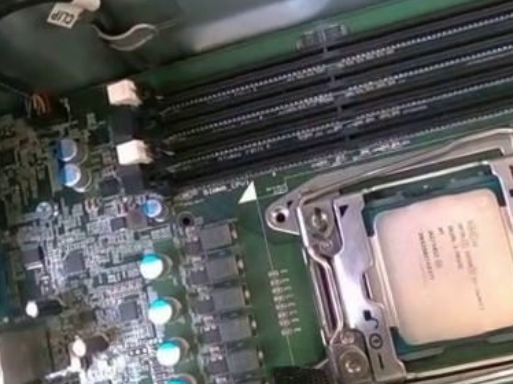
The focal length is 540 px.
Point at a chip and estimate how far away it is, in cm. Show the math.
Location: (450, 258)
Edges: (441, 196), (467, 338)
Size in pixels = √((467 - 441)² + (338 - 196)²) = 144 px
Real size ≈ 4.3 cm
Distance from the camera = focal length · real size / size in pixels = 540 · 4.3 / 144 = 16.1 cm
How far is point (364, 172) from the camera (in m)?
0.174
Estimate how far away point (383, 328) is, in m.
0.166
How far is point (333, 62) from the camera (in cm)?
18.0
